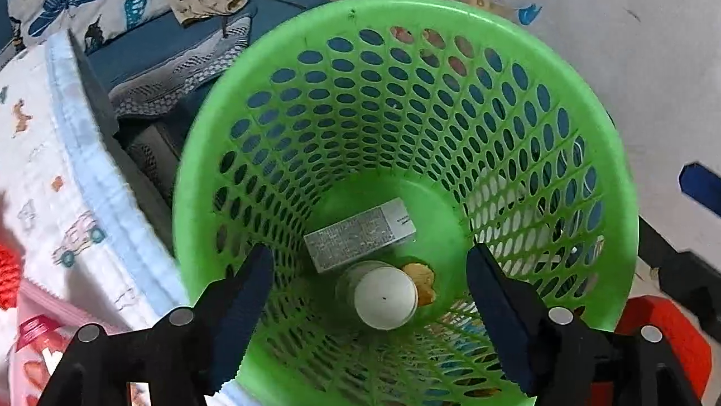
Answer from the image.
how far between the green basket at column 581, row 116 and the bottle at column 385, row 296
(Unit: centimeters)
About 19.9cm
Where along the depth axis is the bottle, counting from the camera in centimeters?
About 26.0cm
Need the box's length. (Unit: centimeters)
About 10.6cm
